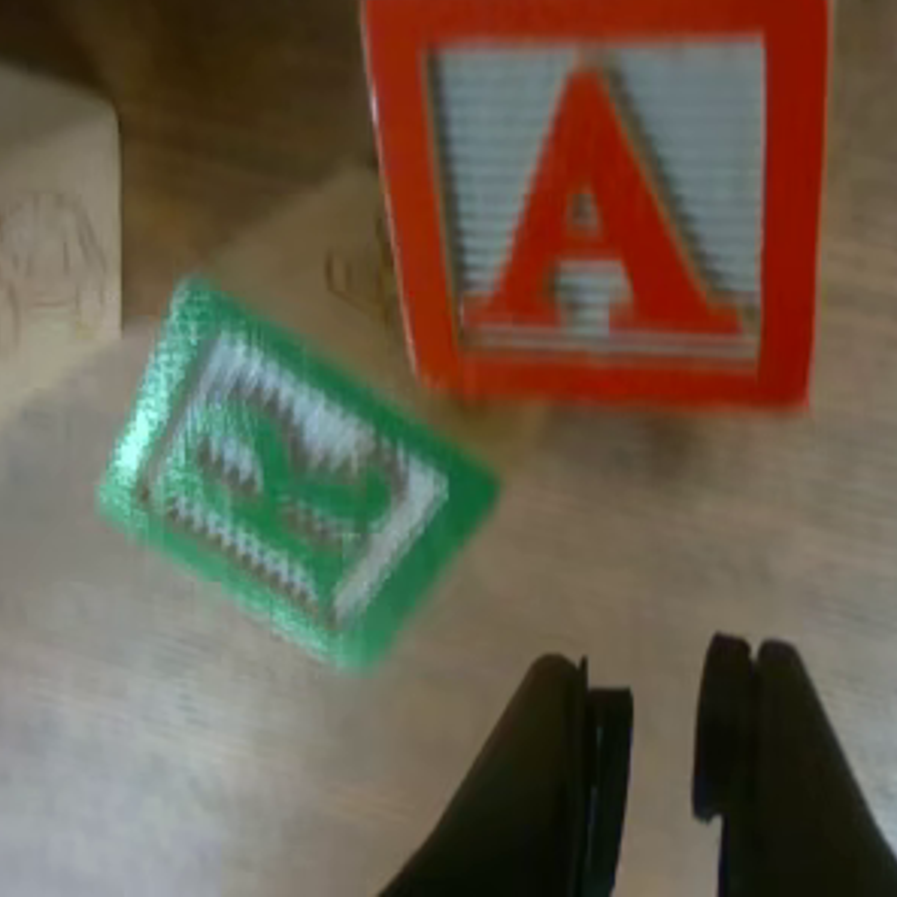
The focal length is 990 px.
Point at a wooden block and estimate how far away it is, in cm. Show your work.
Pixel: (301, 474)
Endpoints: (174, 303), (489, 508)
Apparent span = sqrt((489 - 174)**2 + (508 - 303)**2) = 376 px
Real span ~ 3.1 cm
Depth = focal length * real span / apparent span = 990 * 3.1 / 376 = 8.2 cm
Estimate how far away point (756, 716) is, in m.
0.075
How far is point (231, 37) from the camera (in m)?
0.100
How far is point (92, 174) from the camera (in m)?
0.105
